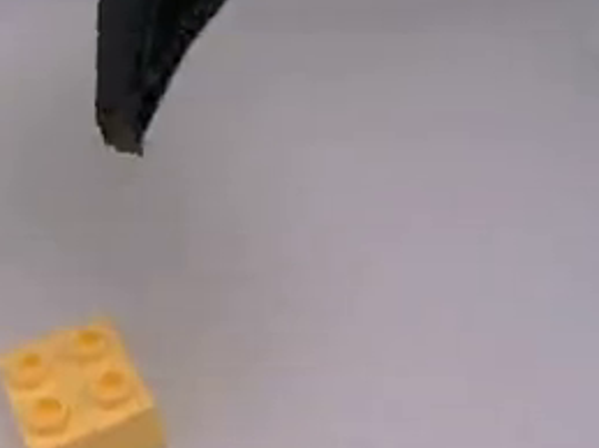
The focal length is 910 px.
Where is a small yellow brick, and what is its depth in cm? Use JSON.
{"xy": [79, 412], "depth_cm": 21.7}
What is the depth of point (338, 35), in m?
0.366
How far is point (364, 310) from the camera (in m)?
0.257
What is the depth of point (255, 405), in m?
0.238
